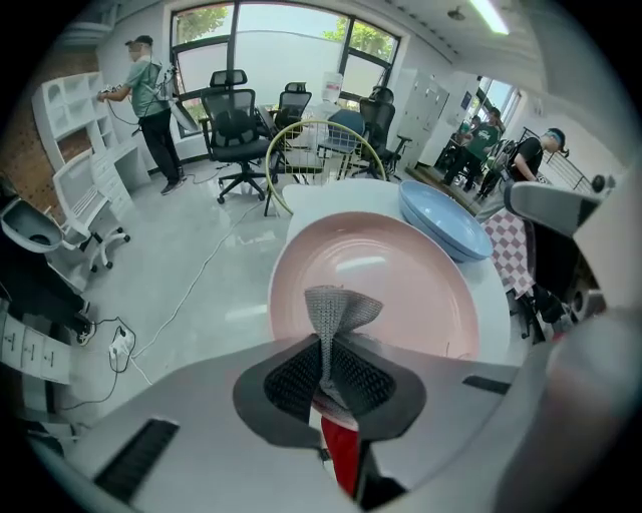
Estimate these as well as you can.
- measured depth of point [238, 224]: 1078 millimeters
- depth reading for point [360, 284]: 194 millimeters
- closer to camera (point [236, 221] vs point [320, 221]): point [320, 221]
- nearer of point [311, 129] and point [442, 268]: point [442, 268]
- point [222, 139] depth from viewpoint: 1051 millimeters
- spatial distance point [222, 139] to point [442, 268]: 1800 millimeters
